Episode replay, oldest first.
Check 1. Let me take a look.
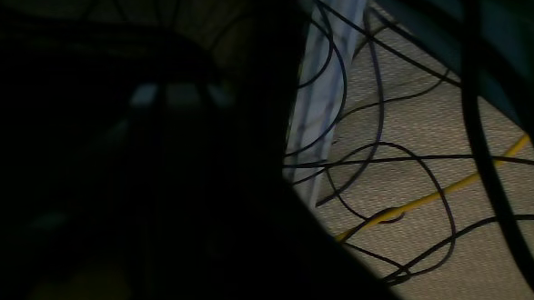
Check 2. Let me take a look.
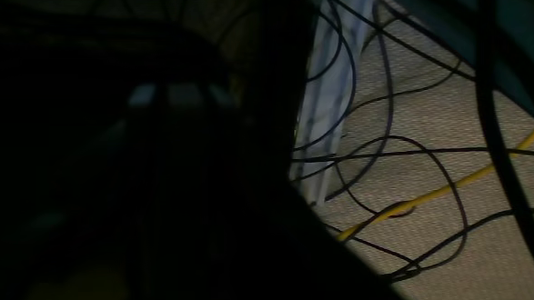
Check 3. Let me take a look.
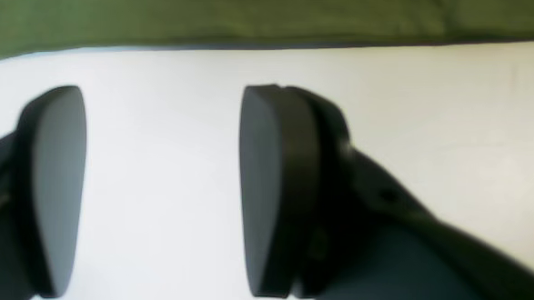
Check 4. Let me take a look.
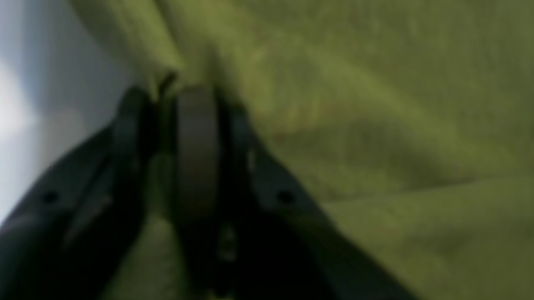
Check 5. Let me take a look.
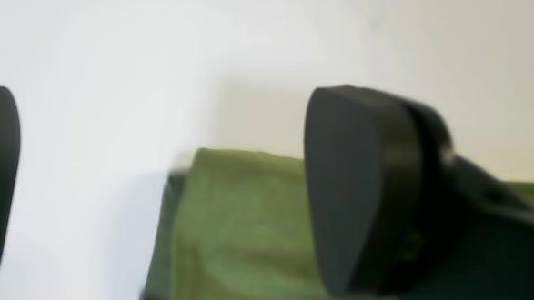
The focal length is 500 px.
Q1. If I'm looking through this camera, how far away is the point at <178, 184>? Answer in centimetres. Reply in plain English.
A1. It's about 24.7 cm away.

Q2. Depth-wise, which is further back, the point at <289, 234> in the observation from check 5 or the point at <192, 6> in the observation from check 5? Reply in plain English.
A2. It would be the point at <192, 6> in the observation from check 5.

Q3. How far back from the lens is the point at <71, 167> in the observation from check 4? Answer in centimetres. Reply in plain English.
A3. 8.7 cm or so.

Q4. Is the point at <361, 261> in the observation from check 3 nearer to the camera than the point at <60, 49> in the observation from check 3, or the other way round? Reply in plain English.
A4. Should be the point at <361, 261> in the observation from check 3.

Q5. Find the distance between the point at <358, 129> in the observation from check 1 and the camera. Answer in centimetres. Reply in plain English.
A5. Close to 72.8 cm.

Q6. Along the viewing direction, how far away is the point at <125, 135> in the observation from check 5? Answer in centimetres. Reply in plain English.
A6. 25.7 cm, roughly.

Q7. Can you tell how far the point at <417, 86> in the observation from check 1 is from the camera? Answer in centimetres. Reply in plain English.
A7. 70.7 cm, roughly.

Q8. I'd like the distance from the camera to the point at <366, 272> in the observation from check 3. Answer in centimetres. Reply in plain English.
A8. Somewhere near 8.5 cm.

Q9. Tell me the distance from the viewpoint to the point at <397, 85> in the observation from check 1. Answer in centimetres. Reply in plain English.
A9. Approximately 70.2 cm.

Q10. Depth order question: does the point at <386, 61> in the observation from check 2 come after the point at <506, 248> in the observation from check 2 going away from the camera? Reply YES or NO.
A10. NO

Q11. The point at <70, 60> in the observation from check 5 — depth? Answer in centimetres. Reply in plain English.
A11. 27.2 cm from the camera.

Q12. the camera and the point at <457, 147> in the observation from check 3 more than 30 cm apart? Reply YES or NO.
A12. NO

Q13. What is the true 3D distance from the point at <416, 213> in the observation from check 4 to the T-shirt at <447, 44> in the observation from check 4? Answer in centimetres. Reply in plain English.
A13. Just about 5.2 cm.

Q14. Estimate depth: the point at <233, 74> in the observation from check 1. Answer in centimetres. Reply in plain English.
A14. Estimated at 63.8 cm.

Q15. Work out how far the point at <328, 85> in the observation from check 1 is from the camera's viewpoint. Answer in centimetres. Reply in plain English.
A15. 62.6 cm, roughly.

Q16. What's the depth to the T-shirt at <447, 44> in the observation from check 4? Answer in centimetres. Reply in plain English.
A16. The T-shirt at <447, 44> in the observation from check 4 sits about 16.2 cm away.

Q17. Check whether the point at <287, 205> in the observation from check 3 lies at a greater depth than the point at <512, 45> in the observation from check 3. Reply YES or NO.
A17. NO

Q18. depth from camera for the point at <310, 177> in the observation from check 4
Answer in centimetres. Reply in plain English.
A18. About 14.6 cm.

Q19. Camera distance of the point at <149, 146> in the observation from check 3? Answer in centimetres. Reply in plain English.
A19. Roughly 20.3 cm.

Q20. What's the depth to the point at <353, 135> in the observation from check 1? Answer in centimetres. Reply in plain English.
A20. Around 73.1 cm.

